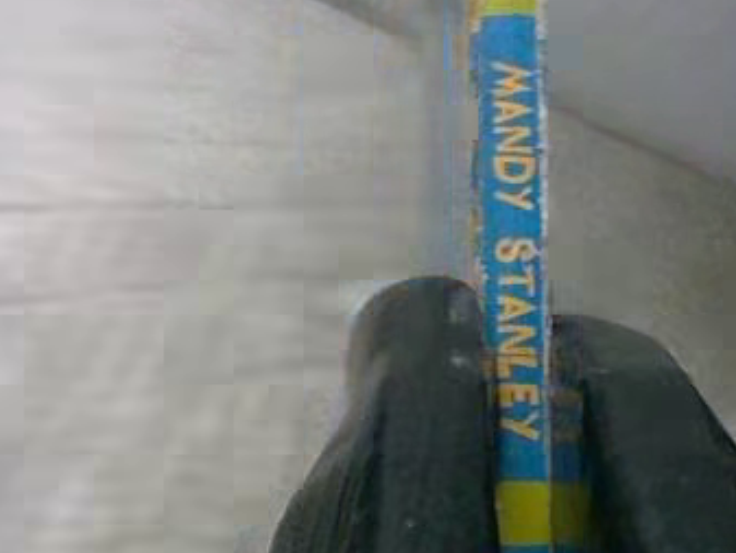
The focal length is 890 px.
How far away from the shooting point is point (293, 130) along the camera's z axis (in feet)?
3.08

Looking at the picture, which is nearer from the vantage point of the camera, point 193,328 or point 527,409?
point 527,409

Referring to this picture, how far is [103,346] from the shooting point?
1.960 ft

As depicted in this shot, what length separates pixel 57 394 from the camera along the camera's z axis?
0.55m

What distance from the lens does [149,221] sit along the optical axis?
72.4 centimetres

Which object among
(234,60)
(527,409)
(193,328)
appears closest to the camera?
(527,409)

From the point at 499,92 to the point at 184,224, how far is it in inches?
26.35

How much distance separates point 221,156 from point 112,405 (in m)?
0.34

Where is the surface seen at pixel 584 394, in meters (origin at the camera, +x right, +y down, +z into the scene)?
(0.018, 0.010, 0.074)

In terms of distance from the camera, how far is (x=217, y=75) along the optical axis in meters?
0.97

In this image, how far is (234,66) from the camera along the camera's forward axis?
1002 millimetres

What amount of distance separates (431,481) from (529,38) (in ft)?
0.16

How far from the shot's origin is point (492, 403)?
0.256ft

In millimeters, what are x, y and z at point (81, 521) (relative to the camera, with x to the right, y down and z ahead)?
(-152, 131, 489)

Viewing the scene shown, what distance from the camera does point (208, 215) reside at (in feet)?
2.51

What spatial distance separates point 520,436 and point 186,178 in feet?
2.44

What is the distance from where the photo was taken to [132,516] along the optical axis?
50.3 cm

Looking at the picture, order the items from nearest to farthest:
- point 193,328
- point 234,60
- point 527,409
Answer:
point 527,409 < point 193,328 < point 234,60

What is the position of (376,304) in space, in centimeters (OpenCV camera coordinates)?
(0.1, 0.3, 9.0)

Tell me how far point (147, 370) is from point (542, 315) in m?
0.54

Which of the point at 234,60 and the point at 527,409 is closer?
the point at 527,409
